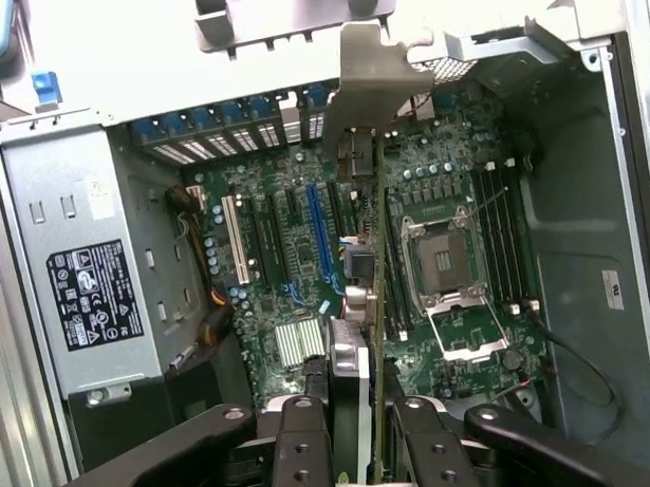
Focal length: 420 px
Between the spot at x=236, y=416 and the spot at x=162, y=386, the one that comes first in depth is the spot at x=236, y=416.
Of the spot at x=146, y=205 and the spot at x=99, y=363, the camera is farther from the spot at x=146, y=205.
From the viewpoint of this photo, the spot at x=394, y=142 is 412 mm away.
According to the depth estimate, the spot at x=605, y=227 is 305 mm from the camera.
